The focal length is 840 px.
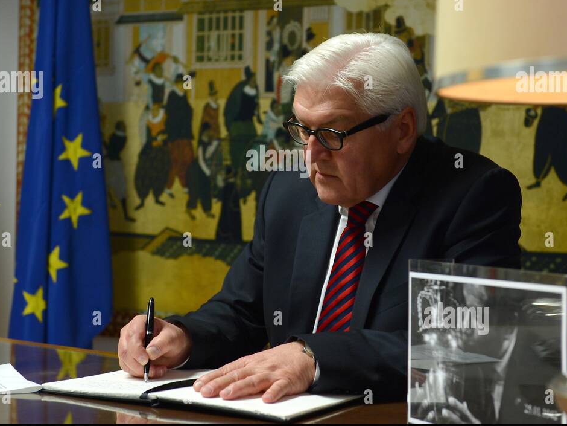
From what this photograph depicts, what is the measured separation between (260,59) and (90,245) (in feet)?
4.56

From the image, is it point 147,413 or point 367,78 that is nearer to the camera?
point 147,413

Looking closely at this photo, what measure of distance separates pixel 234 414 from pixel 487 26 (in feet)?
3.13

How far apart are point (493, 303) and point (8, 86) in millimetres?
4388

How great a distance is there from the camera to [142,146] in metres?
4.82

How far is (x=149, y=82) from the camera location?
15.7 feet

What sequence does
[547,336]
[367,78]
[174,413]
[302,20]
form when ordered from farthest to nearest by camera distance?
[302,20], [367,78], [174,413], [547,336]

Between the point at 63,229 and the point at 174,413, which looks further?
the point at 63,229

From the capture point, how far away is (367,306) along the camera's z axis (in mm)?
2251

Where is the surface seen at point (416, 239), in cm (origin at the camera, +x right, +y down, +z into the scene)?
(37, 7, 231)

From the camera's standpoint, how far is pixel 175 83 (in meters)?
4.73

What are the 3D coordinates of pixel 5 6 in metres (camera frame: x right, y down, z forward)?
(-1.72, -1.28, 5.15)

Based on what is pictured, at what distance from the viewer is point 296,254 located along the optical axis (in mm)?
2530

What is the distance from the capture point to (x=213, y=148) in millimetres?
4623

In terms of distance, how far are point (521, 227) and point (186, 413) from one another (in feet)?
8.87

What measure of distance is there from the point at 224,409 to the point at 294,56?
3.04 meters

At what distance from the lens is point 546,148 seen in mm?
3871

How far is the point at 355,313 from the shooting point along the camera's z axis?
2.27m

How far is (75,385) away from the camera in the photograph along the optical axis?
1884mm

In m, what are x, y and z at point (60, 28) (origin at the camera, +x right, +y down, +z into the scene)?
(-1.24, -1.02, 4.61)

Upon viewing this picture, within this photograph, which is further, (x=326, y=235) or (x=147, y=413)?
(x=326, y=235)

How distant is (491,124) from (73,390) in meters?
2.70

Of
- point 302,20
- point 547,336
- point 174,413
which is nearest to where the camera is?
point 547,336
